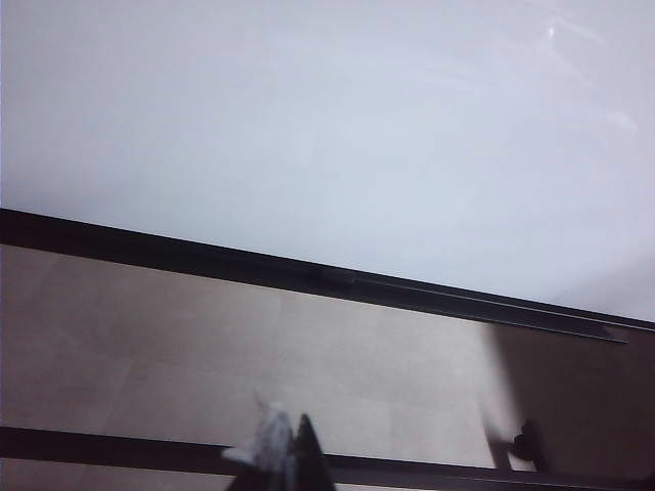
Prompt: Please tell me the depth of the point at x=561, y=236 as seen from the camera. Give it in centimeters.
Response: Around 41.7 cm.

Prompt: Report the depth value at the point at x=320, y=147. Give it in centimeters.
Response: Around 35.8 cm.

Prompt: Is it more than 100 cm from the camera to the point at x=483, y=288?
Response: No.

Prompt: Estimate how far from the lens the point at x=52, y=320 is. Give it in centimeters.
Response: Around 50.5 cm.

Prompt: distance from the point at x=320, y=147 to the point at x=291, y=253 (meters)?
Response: Around 0.111 m.

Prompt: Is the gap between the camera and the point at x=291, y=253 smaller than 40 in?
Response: Yes.

